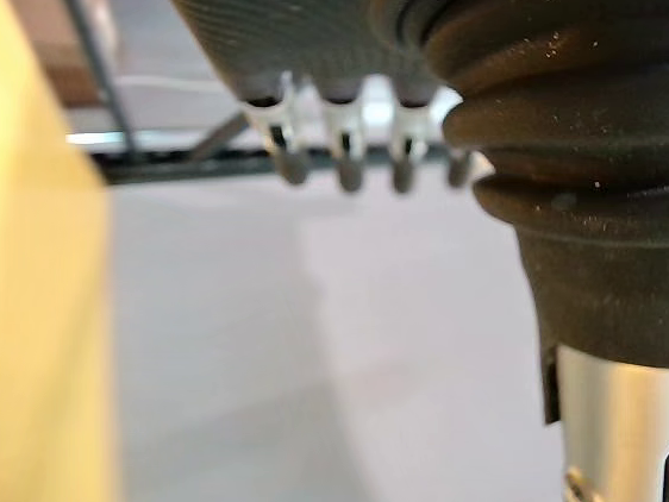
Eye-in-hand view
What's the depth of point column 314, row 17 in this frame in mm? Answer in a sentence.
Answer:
It's 80 mm away.
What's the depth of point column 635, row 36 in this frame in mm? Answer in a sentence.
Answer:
It's 43 mm away.
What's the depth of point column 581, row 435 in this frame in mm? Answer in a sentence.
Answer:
It's 67 mm away.
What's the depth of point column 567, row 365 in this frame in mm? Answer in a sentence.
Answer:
It's 67 mm away.
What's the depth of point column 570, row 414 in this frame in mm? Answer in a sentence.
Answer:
It's 70 mm away.
